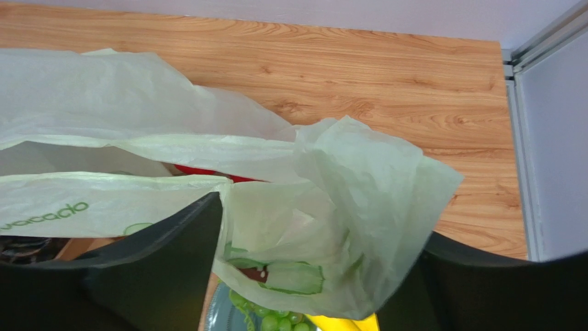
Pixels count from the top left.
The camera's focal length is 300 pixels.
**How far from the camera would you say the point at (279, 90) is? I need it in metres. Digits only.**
0.461

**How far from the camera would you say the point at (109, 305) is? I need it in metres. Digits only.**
0.060

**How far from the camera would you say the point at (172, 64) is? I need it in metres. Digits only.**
0.459

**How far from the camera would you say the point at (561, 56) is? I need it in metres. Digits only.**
0.468

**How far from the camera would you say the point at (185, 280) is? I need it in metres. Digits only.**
0.099

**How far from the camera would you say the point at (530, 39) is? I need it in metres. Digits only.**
0.493

